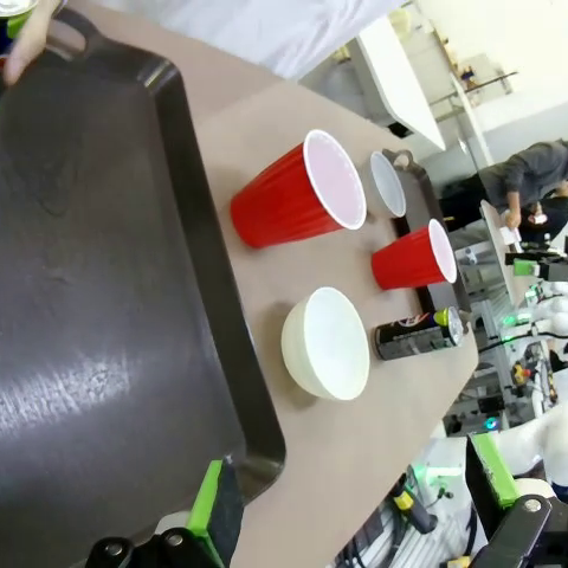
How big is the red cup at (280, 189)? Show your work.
True size ≈ 12.4 cm
Edges: (232, 199), (358, 175)
Size in the image = √((358 - 232)² + (199 - 175)²) = 128 px
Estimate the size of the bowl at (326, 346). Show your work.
True size ≈ 10.6 cm
Edges: (326, 288), (326, 398)
Size in the image = 398 - 288 = 110 px
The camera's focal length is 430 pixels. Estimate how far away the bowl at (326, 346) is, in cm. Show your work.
Depth = focal length × true size / size in the image = 430 × 10.6 / 110 = 41.4 cm
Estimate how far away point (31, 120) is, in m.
0.236
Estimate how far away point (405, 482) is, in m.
0.752
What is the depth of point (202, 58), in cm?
43.3
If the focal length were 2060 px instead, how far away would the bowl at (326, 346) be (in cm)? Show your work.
Depth = focal length × true size / size in the image = 2060 × 10.6 / 110 = 198.5 cm
